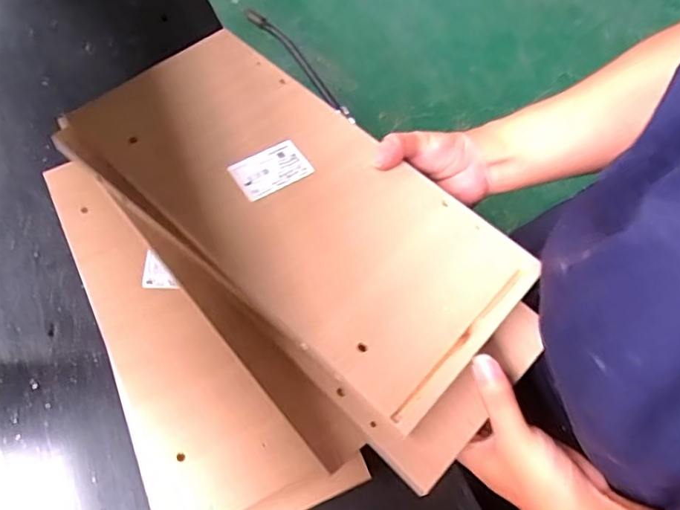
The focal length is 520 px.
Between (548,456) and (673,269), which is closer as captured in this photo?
(673,269)

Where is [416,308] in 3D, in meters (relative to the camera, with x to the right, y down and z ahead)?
(0.056, 0.039, 0.380)

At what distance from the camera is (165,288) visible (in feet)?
1.56

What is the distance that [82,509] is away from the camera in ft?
1.43

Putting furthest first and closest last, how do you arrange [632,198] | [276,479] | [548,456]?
[276,479] → [548,456] → [632,198]

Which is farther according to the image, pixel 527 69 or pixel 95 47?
pixel 527 69

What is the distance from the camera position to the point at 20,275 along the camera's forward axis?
1.684ft

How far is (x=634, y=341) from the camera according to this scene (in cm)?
25.6

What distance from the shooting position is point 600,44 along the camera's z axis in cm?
151.4

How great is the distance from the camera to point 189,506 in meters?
0.41

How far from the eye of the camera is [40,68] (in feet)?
2.00

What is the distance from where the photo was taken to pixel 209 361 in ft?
1.47

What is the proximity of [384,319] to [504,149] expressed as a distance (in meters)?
0.20

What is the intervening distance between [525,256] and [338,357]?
169 millimetres

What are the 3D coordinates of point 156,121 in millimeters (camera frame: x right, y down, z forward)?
(-157, -114, 443)

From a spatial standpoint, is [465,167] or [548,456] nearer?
[548,456]

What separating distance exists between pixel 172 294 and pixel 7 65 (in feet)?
1.25

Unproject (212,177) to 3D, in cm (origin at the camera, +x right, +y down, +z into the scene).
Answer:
(-10.4, -6.3, 42.3)

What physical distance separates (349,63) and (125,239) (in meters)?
1.18

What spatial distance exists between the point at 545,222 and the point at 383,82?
1.04 meters

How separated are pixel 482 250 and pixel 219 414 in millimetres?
254

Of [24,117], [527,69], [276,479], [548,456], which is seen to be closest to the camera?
[548,456]

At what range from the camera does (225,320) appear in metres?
0.40
